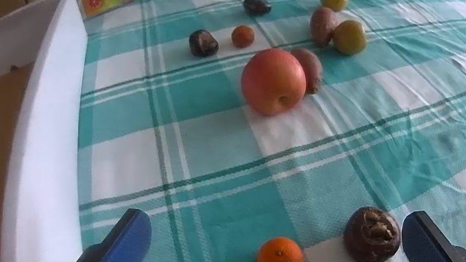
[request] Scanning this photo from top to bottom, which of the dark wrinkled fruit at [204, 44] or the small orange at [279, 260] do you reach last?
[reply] the small orange
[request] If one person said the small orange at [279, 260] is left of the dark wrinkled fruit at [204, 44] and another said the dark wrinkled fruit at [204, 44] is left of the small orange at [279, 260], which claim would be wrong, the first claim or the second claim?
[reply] the first claim
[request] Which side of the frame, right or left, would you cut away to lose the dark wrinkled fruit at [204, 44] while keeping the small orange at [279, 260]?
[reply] left
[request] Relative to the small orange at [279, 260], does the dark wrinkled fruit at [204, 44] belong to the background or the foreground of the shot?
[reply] the background
